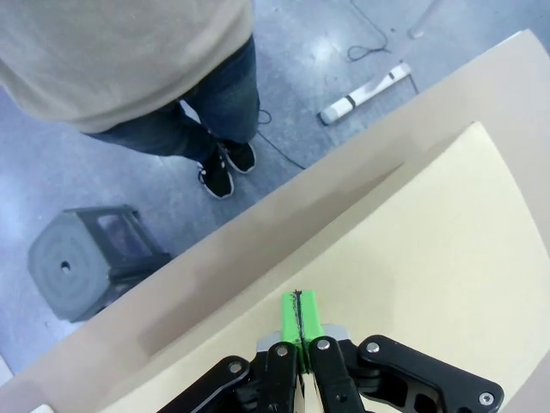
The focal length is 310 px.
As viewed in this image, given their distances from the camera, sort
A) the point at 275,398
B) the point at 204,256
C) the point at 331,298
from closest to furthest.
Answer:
1. the point at 275,398
2. the point at 331,298
3. the point at 204,256

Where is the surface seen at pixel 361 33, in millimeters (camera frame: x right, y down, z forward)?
(405, -832, 1266)

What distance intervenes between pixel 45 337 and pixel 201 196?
1068 millimetres

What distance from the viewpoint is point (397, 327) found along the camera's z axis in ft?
0.55

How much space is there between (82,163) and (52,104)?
1.11 metres

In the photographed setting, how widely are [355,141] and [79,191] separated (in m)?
1.30

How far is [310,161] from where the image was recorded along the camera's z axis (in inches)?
47.70

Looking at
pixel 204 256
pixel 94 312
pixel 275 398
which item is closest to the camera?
pixel 275 398

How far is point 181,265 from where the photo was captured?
278 millimetres

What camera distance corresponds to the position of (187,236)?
1195mm

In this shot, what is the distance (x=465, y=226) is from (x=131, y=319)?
29.5cm

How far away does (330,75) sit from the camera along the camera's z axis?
1243mm

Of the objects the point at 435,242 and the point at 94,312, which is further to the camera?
the point at 94,312

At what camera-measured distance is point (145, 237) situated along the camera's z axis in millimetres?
1131

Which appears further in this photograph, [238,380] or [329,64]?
[329,64]

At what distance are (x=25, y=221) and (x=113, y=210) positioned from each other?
2.229 ft

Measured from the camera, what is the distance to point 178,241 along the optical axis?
1.19 meters

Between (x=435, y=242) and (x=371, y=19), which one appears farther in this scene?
(x=371, y=19)

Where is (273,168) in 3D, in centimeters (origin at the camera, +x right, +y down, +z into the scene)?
(-0.6, -16.8, 121.0)

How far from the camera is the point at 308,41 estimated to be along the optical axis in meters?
1.25

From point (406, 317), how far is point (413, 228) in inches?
2.10

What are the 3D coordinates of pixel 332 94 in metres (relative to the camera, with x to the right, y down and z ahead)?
(0.240, -0.493, 1.238)

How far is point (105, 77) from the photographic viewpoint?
268mm
